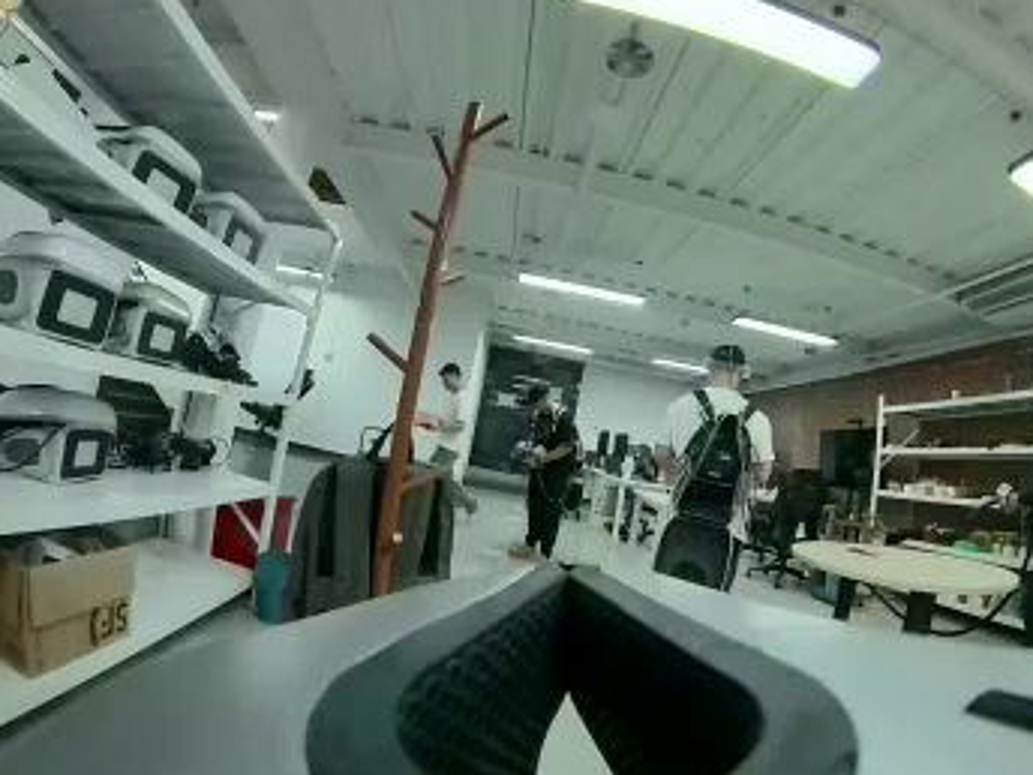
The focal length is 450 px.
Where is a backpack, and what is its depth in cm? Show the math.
Pixel: (716, 458)
Edges: (705, 512), (725, 415)
Size in pixels = sqrt((725 - 705)^2 + (512 - 415)^2) = 99 px
Actual size: about 39.1 cm
Distance = focal length * actual size / size in pixels = 450 * 39.1 / 99 = 177.7 cm
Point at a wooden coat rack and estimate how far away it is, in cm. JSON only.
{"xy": [475, 133], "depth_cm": 84.7}
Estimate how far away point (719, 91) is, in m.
1.982
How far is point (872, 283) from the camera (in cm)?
347.1
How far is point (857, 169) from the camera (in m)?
2.229
